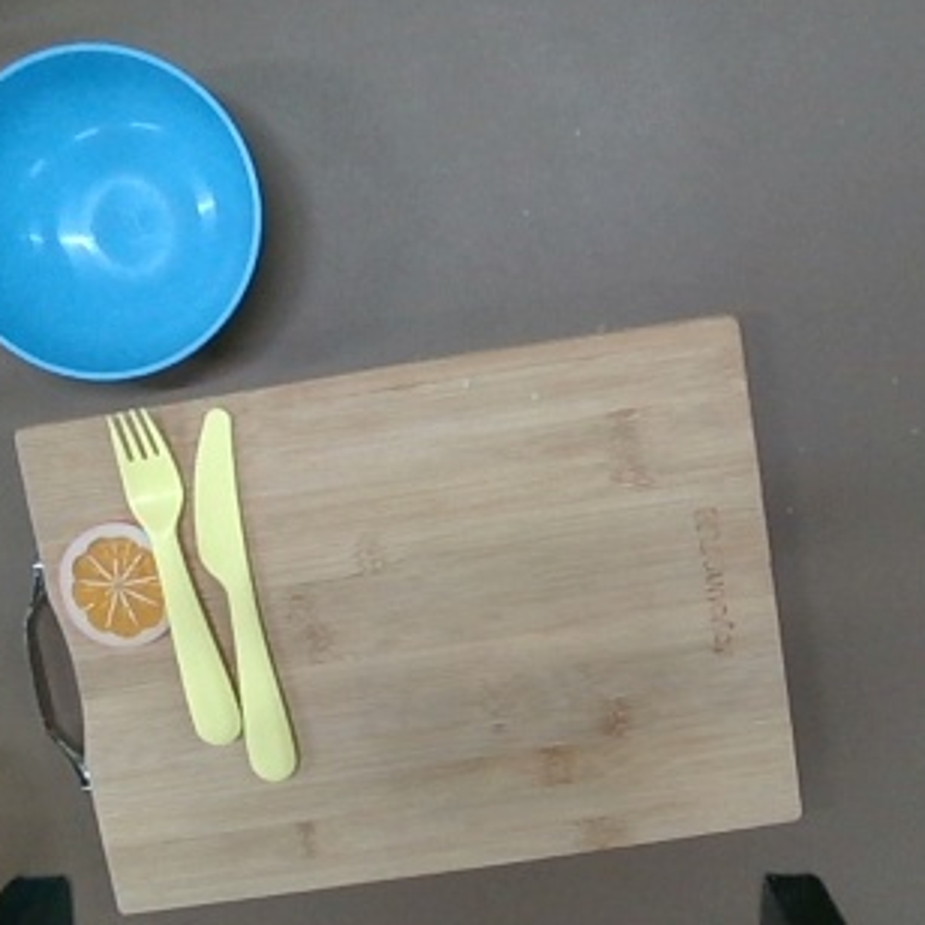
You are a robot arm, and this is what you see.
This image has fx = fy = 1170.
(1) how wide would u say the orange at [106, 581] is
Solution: 0.048m or so.
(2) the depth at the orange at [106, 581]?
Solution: 0.526m from the camera.
